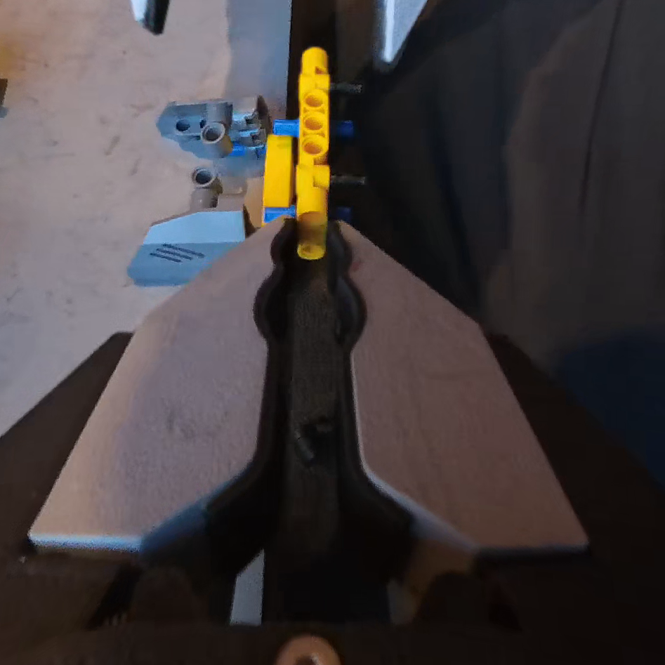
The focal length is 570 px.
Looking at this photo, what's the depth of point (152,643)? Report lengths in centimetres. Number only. 5.4
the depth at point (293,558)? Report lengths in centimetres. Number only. 14.8
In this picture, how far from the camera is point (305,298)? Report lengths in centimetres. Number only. 16.1
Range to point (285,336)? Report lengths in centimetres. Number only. 15.9
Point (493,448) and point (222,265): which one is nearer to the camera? point (493,448)
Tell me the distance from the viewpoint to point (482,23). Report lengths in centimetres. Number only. 28.6
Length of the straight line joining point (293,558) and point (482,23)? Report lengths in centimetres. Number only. 27.4
